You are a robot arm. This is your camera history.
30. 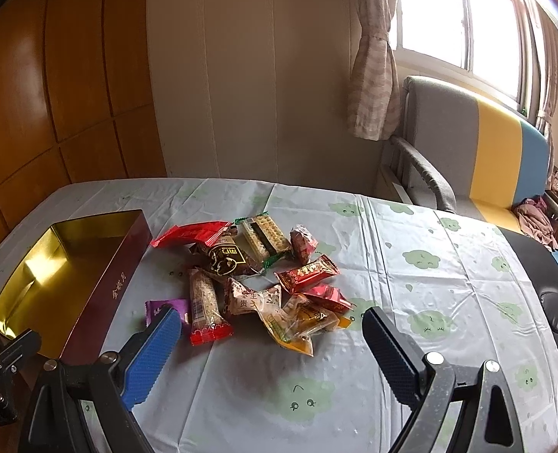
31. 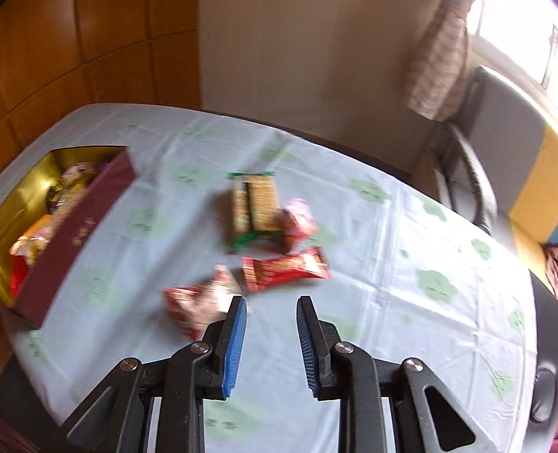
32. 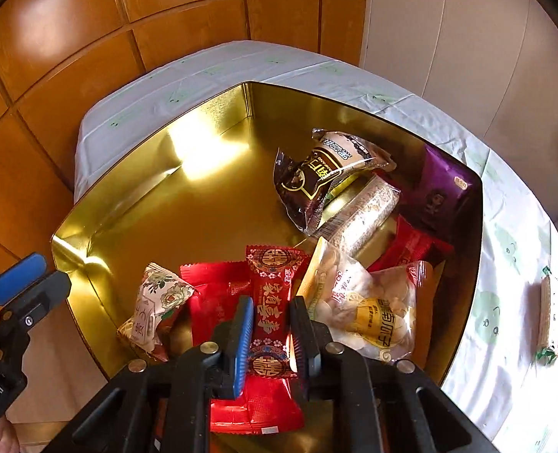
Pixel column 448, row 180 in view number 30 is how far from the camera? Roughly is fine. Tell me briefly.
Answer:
About 89 cm.
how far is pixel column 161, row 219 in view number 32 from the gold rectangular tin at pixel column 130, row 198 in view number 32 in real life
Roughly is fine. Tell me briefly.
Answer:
Approximately 5 cm.
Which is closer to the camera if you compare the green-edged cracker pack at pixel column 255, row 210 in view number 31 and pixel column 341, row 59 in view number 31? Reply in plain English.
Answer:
The green-edged cracker pack at pixel column 255, row 210 in view number 31, by the look of it.
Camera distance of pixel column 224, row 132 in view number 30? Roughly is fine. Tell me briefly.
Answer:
132 cm.
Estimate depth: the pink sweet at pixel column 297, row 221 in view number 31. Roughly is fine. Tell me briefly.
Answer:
Around 24 cm.
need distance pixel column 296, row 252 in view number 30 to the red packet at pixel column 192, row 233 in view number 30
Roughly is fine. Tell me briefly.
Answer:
It's about 15 cm.
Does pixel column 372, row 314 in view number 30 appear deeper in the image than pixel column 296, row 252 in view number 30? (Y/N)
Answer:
N
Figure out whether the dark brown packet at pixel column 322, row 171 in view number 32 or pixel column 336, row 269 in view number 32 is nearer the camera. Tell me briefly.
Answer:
Pixel column 336, row 269 in view number 32 is nearer.
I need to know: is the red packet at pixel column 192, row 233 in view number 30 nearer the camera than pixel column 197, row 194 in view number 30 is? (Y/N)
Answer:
Y
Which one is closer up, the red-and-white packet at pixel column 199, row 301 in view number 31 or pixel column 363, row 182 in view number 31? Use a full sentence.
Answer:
It's the red-and-white packet at pixel column 199, row 301 in view number 31.
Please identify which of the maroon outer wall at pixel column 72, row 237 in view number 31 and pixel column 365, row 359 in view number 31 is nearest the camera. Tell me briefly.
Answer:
Should be pixel column 365, row 359 in view number 31.
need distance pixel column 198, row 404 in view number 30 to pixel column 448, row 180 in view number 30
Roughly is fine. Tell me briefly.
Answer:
Straight line: 120 cm.
